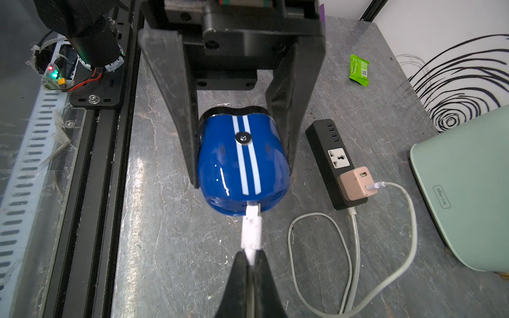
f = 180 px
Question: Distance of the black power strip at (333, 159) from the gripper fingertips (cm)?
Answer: 27.5cm.

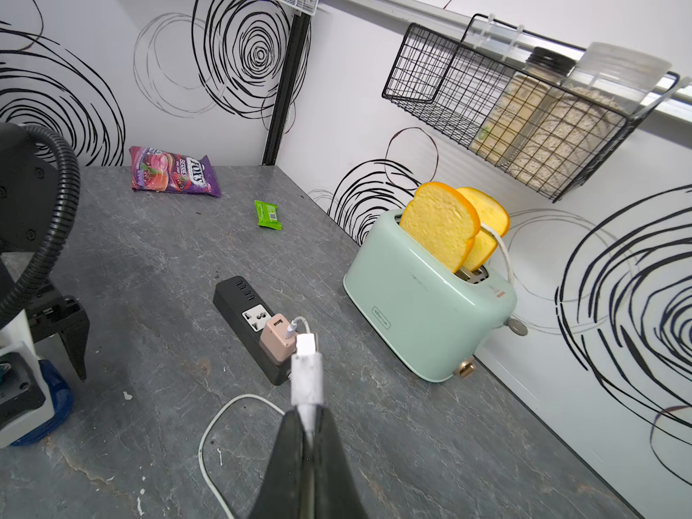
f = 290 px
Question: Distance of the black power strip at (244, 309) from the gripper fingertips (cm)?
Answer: 32.7cm.

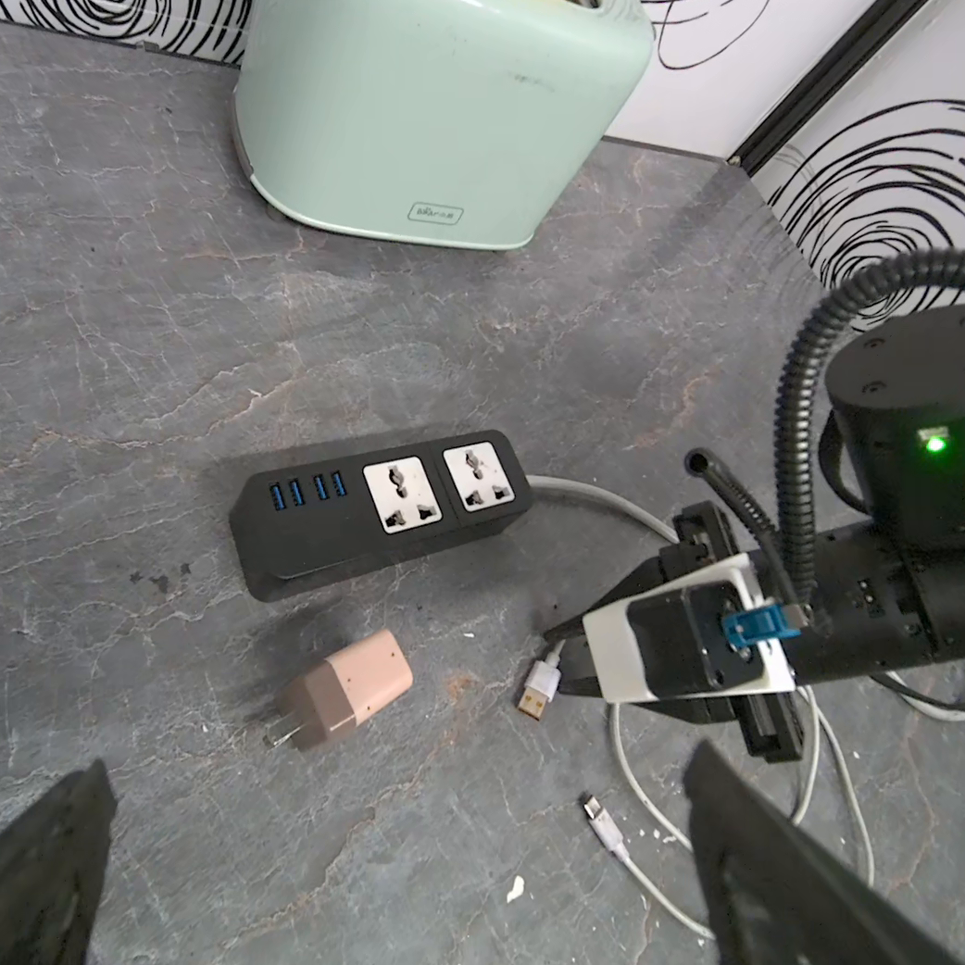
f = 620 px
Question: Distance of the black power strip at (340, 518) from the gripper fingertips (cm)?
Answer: 19.8cm.

